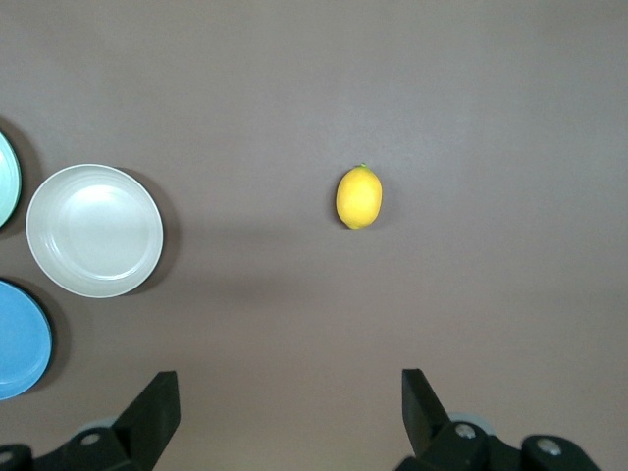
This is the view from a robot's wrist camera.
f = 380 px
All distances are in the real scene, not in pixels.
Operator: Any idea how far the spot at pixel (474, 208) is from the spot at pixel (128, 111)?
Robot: Roughly 0.538 metres.
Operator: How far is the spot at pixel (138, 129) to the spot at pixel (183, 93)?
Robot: Around 0.084 metres, point to point.
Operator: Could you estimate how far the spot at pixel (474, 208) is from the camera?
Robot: Around 0.578 metres.
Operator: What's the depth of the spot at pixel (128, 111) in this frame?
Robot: 0.555 metres.
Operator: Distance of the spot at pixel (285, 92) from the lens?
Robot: 0.553 metres from the camera.
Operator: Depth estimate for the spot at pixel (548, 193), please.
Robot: 0.576 metres, roughly.
